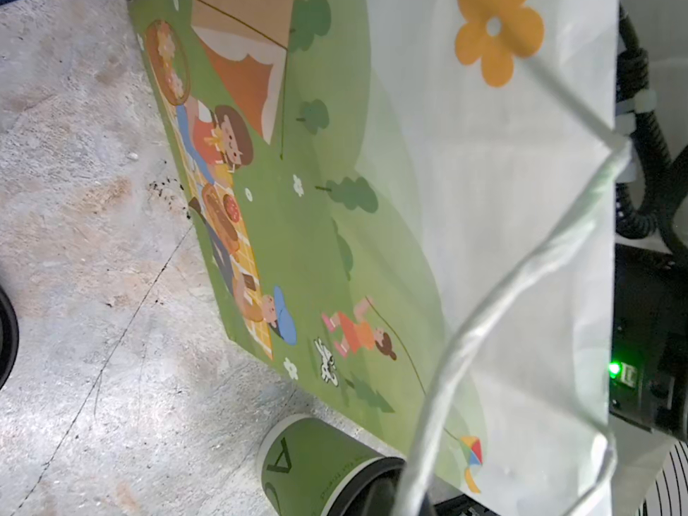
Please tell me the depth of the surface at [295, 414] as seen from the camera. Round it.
16 inches
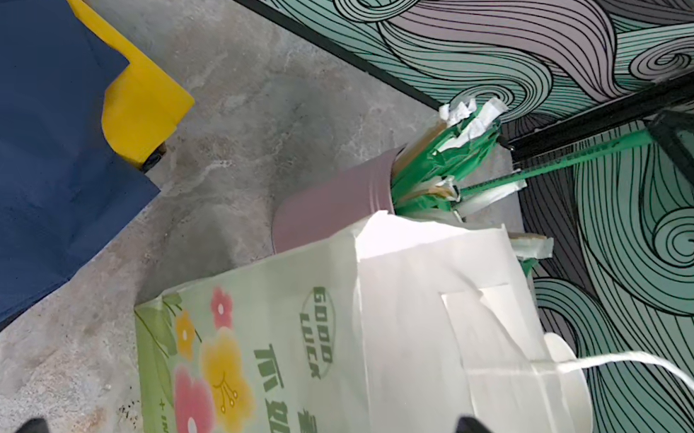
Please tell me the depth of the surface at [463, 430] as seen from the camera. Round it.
4 inches
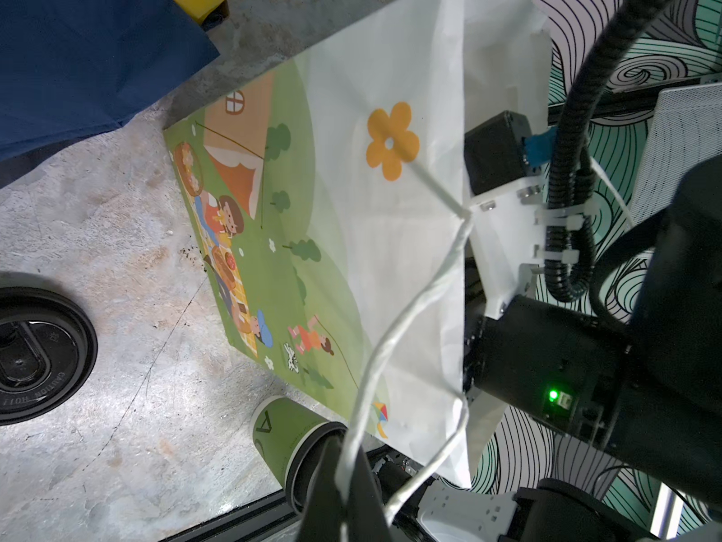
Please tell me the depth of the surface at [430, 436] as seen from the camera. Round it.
6 inches
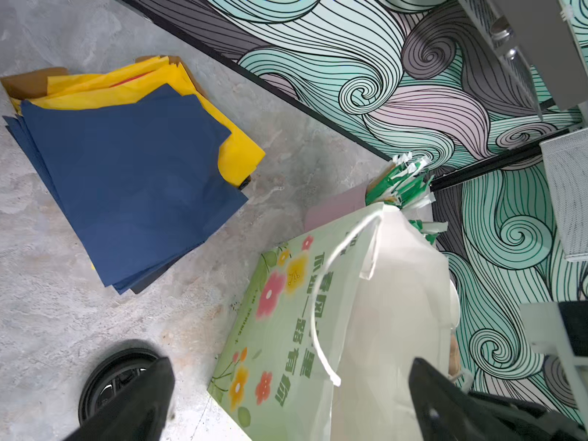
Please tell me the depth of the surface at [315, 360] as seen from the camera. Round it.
7 inches
